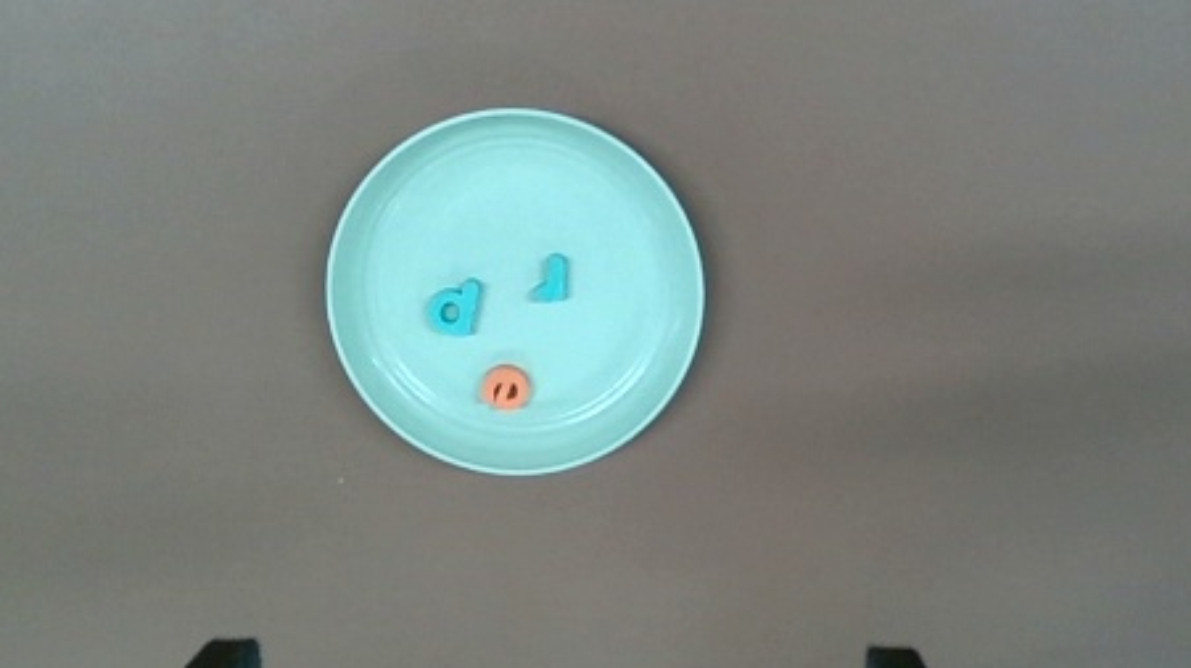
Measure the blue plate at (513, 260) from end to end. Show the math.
True span ≈ 19.8 cm
Edge pixels: (328, 291), (703, 291)
Span in the image = 703 - 328 = 375 px
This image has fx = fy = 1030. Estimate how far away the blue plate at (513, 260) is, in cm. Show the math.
Depth = focal length * true span / span in the image = 1030 * 19.8 / 375 = 54.4 cm
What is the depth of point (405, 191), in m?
0.542
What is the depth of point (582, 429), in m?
0.571
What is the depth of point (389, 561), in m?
0.603
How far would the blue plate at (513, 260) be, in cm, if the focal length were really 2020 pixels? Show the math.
Depth = focal length * true span / span in the image = 2020 * 19.8 / 375 = 106.7 cm
